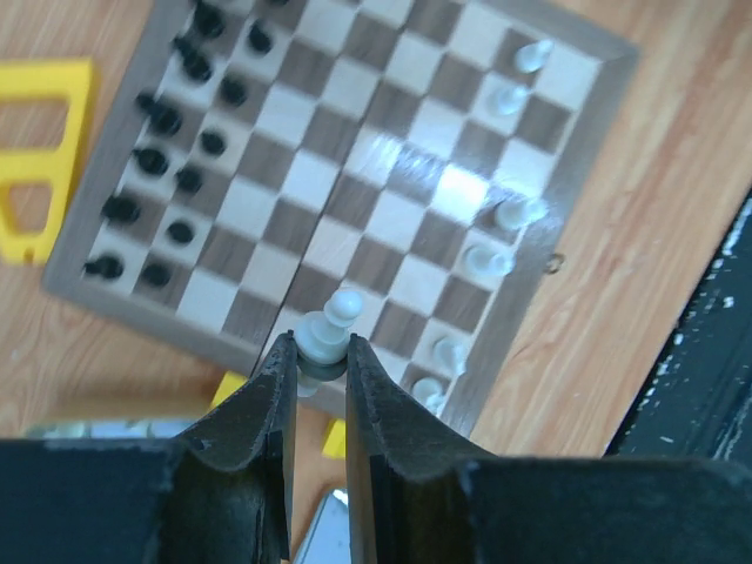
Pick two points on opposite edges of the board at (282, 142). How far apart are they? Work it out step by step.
True size ≈ 28.5 cm
Edge pixels: (125, 76), (550, 254)
Size in the image = √((550 - 125)² + (254 - 76)²) = 461 px
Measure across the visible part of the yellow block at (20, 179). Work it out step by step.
True size ≈ 12.6 cm
Edge pixels: (16, 61), (23, 263)
Size in the image = √((23 - 16)² + (263 - 61)²) = 202 px
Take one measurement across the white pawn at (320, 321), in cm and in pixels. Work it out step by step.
True size ≈ 1.3 cm
Edge pixels: (304, 316), (349, 332)
Size in the image = √((349 - 304)² + (332 - 316)²) = 48 px
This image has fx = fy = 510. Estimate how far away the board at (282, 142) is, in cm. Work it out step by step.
Distance = focal length × true size / size in the image = 510 × 28.5 / 461 = 31.5 cm
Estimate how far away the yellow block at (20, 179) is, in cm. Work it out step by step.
Distance = focal length × true size / size in the image = 510 × 12.6 / 202 = 31.8 cm
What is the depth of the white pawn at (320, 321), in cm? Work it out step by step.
Distance = focal length × true size / size in the image = 510 × 1.3 / 48 = 13.8 cm
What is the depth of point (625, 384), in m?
0.352
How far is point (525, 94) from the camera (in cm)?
31.3
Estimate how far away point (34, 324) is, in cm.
33.9
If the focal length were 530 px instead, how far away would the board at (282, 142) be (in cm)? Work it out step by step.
Distance = focal length × true size / size in the image = 530 × 28.5 / 461 = 32.8 cm
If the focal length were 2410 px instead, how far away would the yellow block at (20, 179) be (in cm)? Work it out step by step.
Distance = focal length × true size / size in the image = 2410 × 12.6 / 202 = 150.3 cm
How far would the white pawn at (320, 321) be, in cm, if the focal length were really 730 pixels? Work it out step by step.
Distance = focal length × true size / size in the image = 730 × 1.3 / 48 = 19.8 cm
